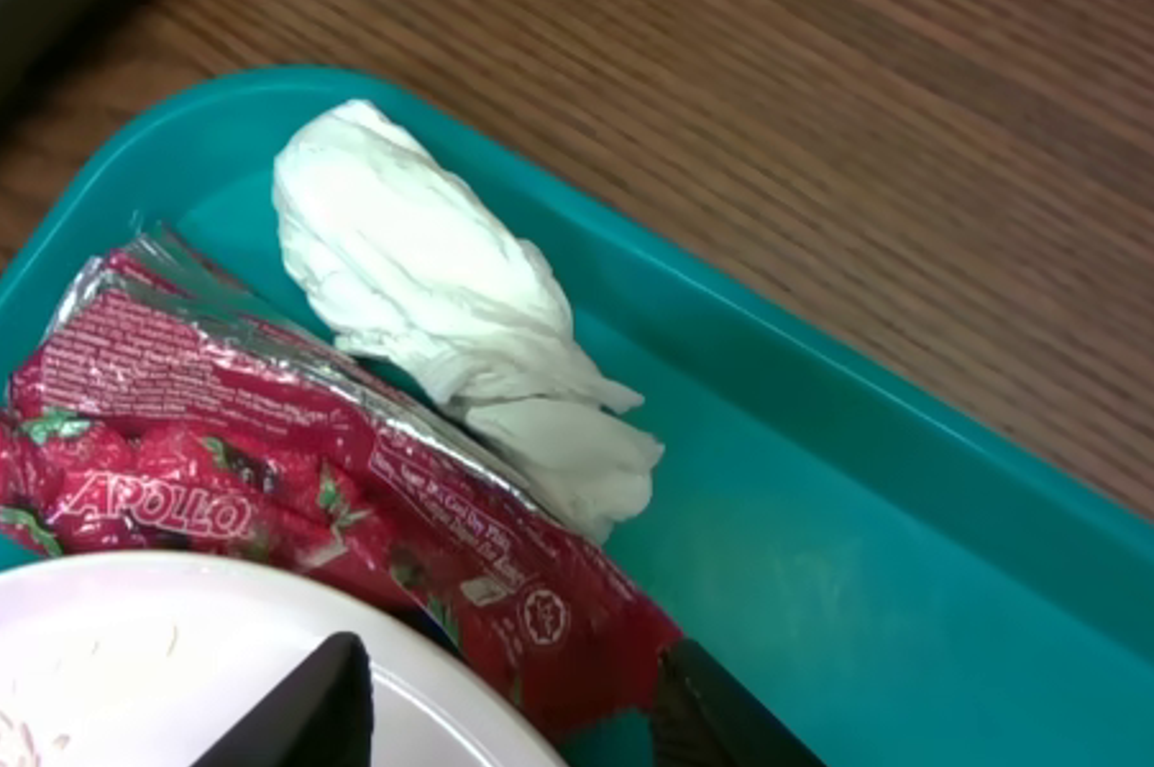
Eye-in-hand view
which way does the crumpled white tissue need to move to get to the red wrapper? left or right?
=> Left
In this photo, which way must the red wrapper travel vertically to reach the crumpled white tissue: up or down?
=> Up
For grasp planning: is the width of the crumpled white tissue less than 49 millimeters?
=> Yes
